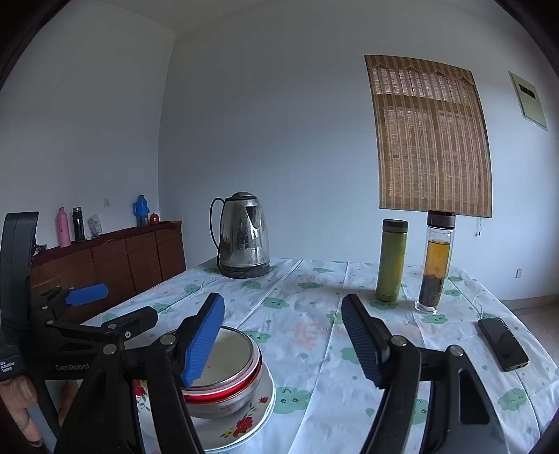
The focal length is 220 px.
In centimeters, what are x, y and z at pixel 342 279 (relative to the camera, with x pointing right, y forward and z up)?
(17.2, 58.6, -11.1)

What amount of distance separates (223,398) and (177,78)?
3313 millimetres

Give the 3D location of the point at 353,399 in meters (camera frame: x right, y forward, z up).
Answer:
(0.089, 0.200, -0.197)

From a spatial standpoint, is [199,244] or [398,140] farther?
[199,244]

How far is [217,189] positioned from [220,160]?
30.7 cm

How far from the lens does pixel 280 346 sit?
1.041ft

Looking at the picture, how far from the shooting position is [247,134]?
1.871m

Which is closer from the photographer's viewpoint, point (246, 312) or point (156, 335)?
point (156, 335)

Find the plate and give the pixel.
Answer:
(245, 426)

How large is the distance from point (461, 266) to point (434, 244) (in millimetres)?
1695

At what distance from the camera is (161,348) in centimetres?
7.3

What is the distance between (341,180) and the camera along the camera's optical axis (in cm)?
168.4

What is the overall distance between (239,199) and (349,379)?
0.529 meters

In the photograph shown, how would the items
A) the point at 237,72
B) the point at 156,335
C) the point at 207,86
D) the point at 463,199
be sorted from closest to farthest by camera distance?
the point at 156,335 < the point at 463,199 < the point at 237,72 < the point at 207,86

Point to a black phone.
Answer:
[503, 344]

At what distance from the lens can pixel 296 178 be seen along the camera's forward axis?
180.5 cm

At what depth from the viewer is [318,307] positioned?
435 mm

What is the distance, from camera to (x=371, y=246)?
5.592 feet

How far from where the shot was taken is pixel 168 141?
2.243m
